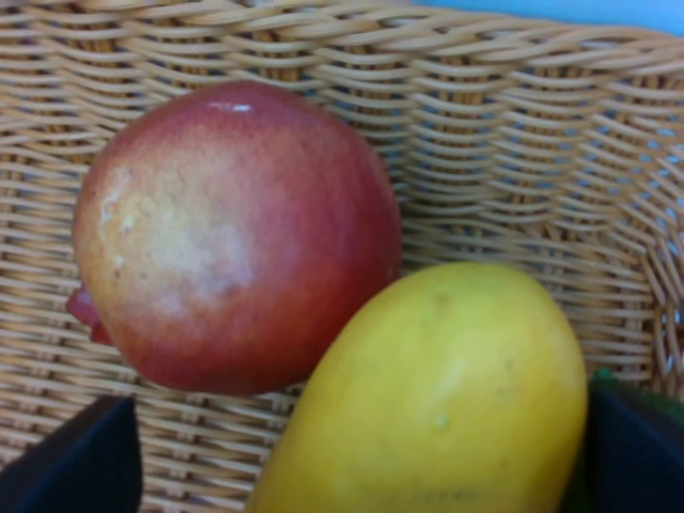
Printed on a clear overhead transparency and flipped over, which side of the red pomegranate at [230, 235] would the yellow mango at [438, 395] show up on, left or right?
=> left
Viewed from the camera, which direction does the red pomegranate at [230, 235] move if it trades places with the yellow mango at [438, 395]: right or left?
=> right
